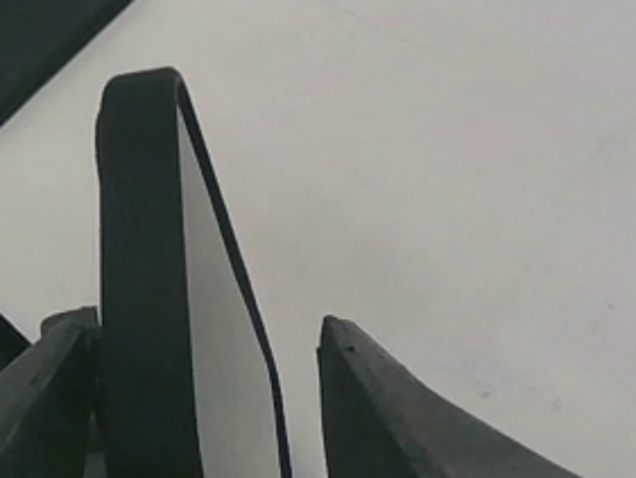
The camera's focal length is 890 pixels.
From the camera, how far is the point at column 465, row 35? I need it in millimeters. Looks like 483 millimeters.
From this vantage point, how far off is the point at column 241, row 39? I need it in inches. Close to 19.1 inches.
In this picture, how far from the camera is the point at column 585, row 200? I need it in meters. 0.428 meters, roughly.
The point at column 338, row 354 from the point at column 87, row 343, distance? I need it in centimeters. Around 4.1 centimeters, point to point.
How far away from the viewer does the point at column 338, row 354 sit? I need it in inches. 5.1 inches.
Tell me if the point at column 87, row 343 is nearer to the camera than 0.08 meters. nope
